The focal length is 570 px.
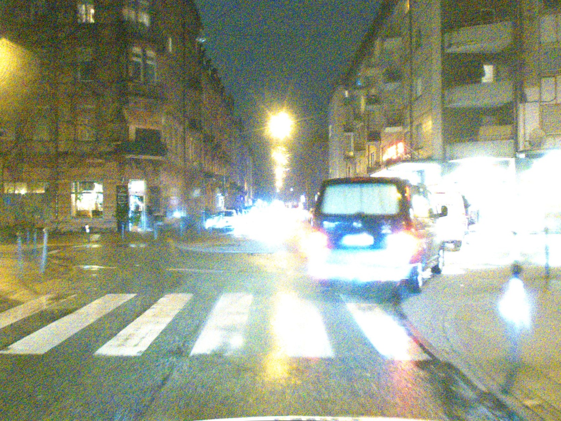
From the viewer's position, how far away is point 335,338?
21.6 feet

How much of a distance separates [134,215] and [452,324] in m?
32.7

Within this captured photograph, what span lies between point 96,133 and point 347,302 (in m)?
29.2

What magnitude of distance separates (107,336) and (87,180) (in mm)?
29980

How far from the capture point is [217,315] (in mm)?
7756

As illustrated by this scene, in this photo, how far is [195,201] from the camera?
5320 centimetres

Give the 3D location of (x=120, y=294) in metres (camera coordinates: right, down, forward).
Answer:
(-2.71, 1.35, 9.64)

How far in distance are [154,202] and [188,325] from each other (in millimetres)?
30314

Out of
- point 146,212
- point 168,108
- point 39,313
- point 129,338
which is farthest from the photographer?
point 168,108

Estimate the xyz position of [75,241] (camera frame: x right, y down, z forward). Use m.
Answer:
(-10.22, 1.47, 28.40)

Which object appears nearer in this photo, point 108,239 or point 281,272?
point 281,272

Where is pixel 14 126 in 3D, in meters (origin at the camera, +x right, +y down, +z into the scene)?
(-16.31, -4.90, 34.87)

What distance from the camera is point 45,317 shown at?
749cm

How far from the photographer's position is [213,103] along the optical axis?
68253 mm

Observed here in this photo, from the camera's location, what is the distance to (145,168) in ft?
119

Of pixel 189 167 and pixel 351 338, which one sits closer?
pixel 351 338

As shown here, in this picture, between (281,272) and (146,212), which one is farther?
(146,212)

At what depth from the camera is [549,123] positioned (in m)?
26.7

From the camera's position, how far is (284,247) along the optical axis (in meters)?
18.4

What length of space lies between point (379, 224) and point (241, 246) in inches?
423

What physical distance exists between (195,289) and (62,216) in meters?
27.3

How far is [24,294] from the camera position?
963 cm

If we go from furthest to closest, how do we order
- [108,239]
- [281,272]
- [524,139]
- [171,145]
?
[171,145]
[108,239]
[524,139]
[281,272]
